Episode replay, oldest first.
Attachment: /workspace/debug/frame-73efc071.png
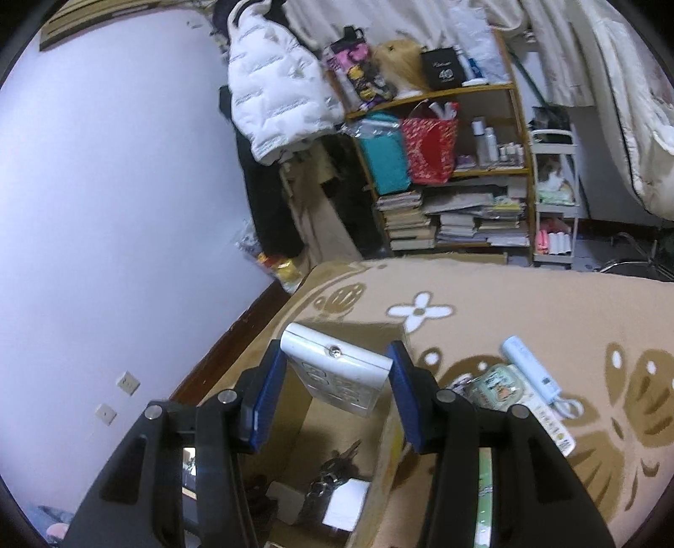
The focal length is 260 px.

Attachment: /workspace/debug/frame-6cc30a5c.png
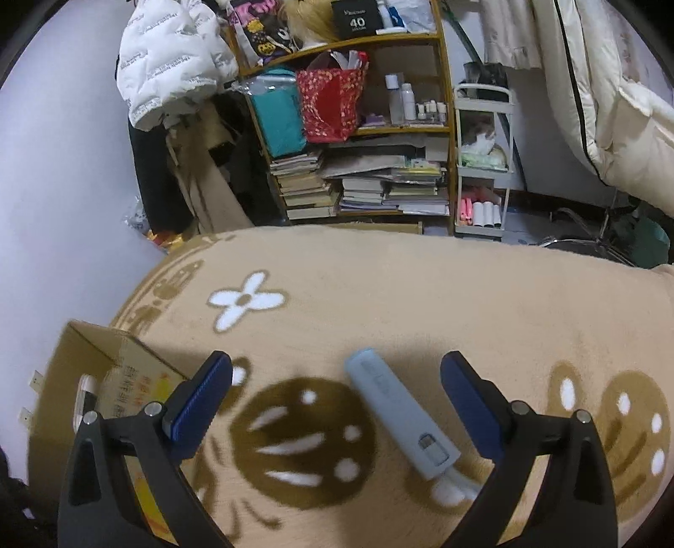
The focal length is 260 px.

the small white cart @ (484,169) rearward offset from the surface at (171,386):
0.535 metres
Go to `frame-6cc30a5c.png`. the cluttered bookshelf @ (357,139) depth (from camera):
0.814 metres
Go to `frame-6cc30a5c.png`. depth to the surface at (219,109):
0.784 metres
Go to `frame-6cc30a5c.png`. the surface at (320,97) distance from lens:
0.638 metres
